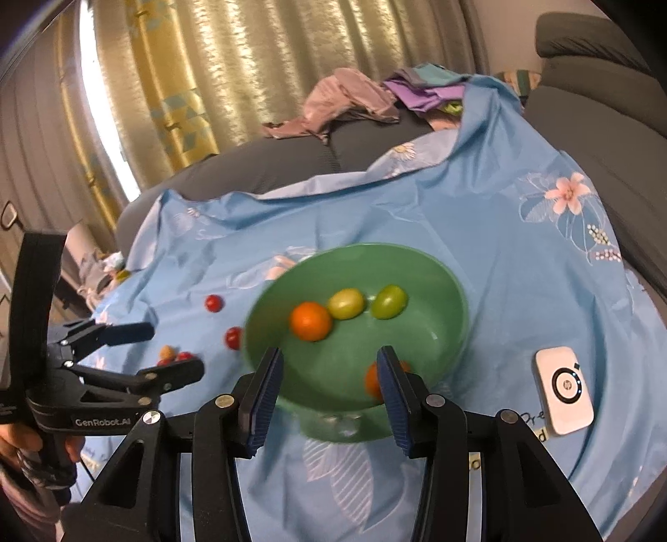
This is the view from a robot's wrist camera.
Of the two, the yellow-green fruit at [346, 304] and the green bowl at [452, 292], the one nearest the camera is the green bowl.
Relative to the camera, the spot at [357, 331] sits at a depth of 29.7 centimeters.
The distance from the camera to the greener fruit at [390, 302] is 28.4 centimeters.
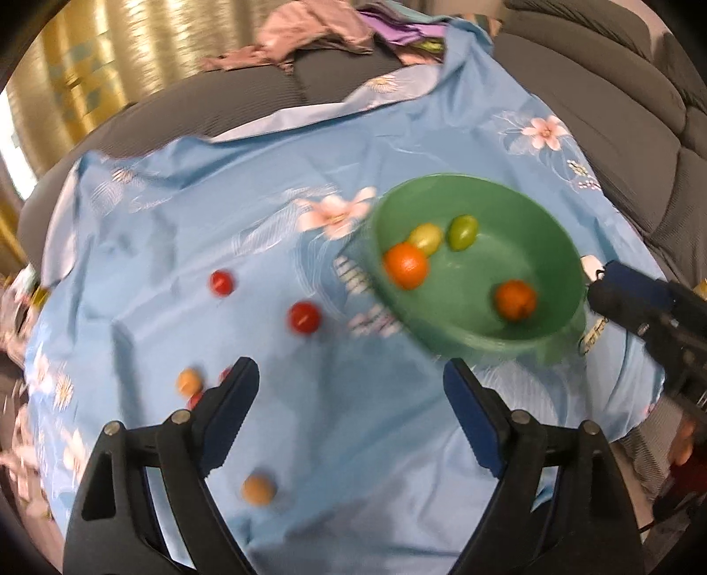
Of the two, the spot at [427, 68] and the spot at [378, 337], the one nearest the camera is the spot at [378, 337].
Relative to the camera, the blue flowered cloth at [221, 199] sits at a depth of 37.9 centimeters.
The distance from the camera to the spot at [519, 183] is 39.5 centimeters.
